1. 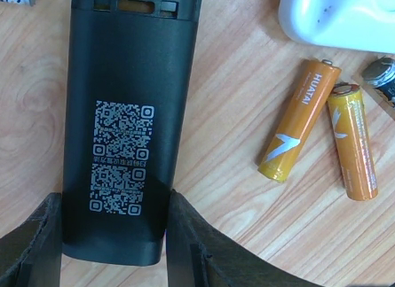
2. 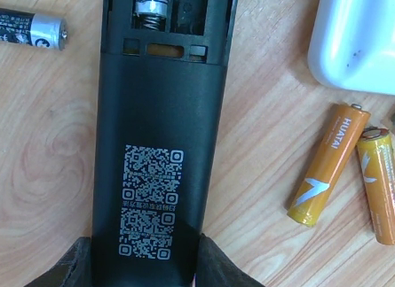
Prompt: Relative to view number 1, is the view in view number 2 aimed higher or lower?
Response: higher

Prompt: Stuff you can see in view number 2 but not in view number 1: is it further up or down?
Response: up

